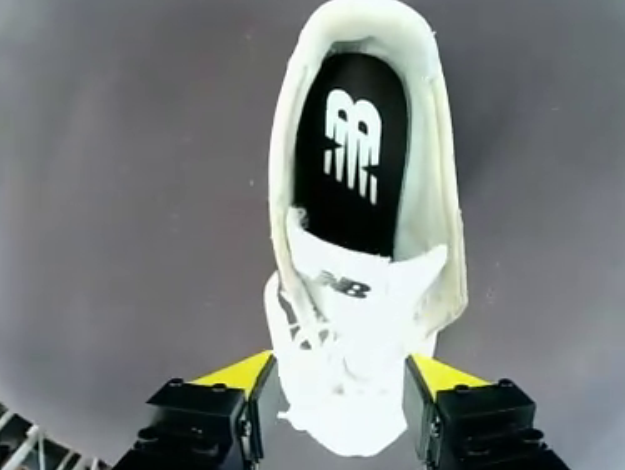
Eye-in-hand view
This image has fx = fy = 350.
Question: Pick the nearer of the spot at (620, 369) and the spot at (575, 170).
Answer: the spot at (575, 170)

Question: Depth estimate for the spot at (559, 380), please.
Answer: 25.8 centimeters

Question: What's the depth to the spot at (567, 427)?
Answer: 27.6 centimeters

Question: Please estimate how far the spot at (620, 369) lies from the spot at (122, 70).
Answer: 55.1 centimeters

Question: Give the depth of the spot at (189, 282) relative to the camera.
Answer: 25.3 centimeters

Question: What's the range from the camera to the spot at (189, 335)?
Answer: 26.7 centimeters

Question: Distance of the spot at (122, 70) from the lens?
Answer: 21.3 centimeters

Question: What distance is there between the spot at (559, 380) and the spot at (189, 335)?
Answer: 34.3 centimeters

